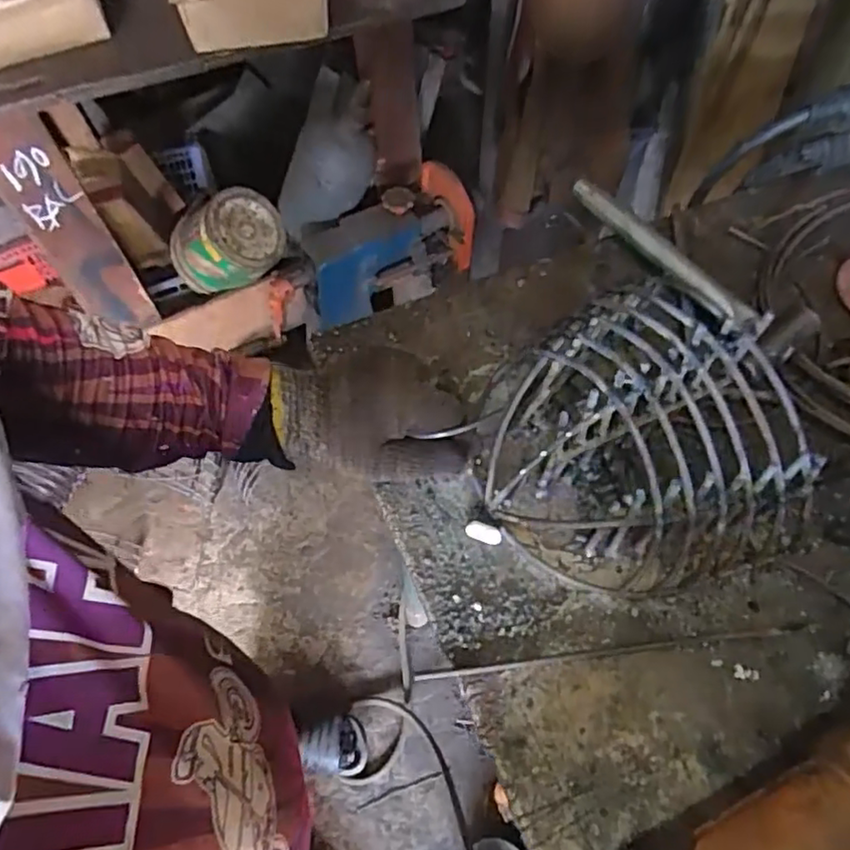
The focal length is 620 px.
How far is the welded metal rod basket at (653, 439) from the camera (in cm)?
44.1
